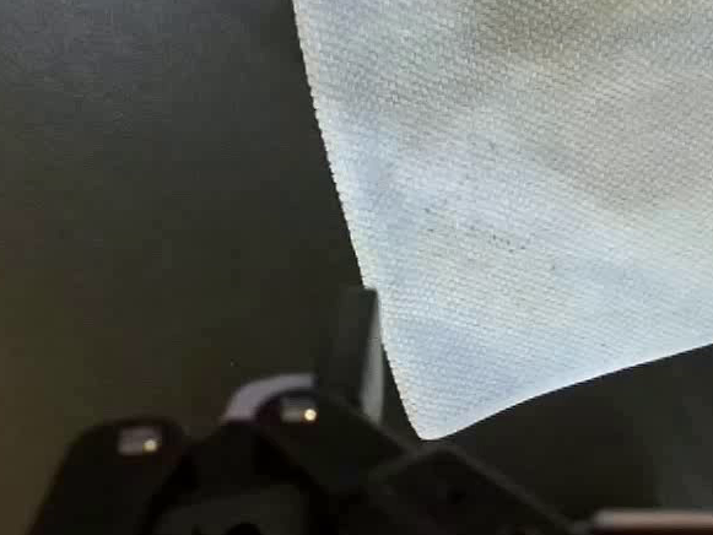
**Give the depth of the point at (286, 44) relative to the camera.
Options: 90.0 centimetres | 130.7 centimetres | 62.0 centimetres | 42.7 centimetres**
42.7 centimetres

**How far is it from the point at (374, 457) over to the point at (80, 287)?
Options: 22.1 centimetres | 40.0 centimetres**
40.0 centimetres

**For this image, is the point at (271, 95) less than 100 centimetres away from the camera?
Options: Yes | No**
Yes

**For the point at (270, 223) and the point at (374, 457), how much farther from the camera is the first?
Options: 55.4 centimetres | 15.9 centimetres | 36.5 centimetres | 24.1 centimetres**
36.5 centimetres

**Please determine how far apart the point at (606, 41) and the point at (271, 95) are.
Options: 36.7 centimetres | 16.9 centimetres**
16.9 centimetres

